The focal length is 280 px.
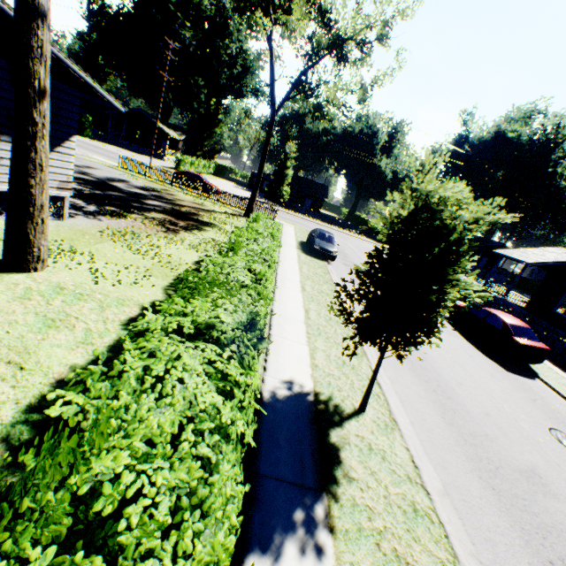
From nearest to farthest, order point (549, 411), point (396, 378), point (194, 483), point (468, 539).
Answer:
point (194, 483)
point (468, 539)
point (396, 378)
point (549, 411)

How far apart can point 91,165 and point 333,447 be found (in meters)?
27.3

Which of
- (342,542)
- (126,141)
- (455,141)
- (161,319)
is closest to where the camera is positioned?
(161,319)

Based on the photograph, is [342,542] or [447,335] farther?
[447,335]

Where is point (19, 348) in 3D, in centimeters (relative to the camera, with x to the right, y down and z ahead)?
(-457, 112, 489)

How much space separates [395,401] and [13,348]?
8043 mm

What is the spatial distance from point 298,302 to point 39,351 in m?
7.61

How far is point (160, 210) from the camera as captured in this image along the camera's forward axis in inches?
659

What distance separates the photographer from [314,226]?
35562 mm

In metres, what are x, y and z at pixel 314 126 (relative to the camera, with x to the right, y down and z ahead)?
(7.79, -38.97, 70.25)

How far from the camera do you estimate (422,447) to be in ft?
19.6

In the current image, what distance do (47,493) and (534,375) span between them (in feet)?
54.7

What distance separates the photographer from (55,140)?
9.32 m

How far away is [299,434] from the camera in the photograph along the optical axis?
507cm

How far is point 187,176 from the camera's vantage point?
29.4 m

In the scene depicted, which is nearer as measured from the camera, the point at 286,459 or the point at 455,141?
the point at 286,459

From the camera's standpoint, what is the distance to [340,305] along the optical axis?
5.96 metres

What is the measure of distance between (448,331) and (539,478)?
8.48 metres

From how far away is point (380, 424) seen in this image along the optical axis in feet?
19.8

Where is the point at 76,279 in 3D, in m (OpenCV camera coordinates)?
(-5.38, -0.08, 7.37)

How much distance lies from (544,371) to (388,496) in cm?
1331

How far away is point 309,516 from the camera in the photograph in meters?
3.87
